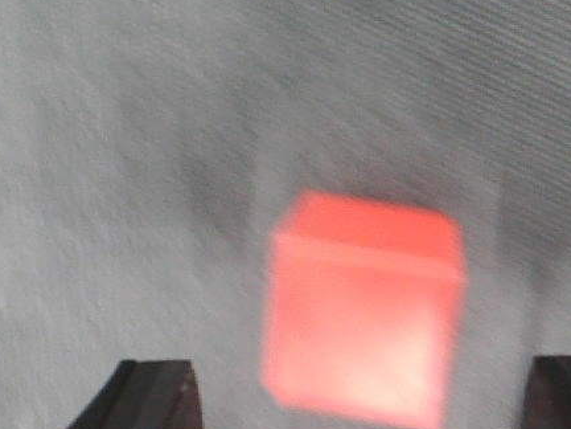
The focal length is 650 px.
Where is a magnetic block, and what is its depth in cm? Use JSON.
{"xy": [366, 285], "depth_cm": 12.1}
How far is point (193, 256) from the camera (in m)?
0.159
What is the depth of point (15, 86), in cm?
15.3
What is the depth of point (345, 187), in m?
0.150
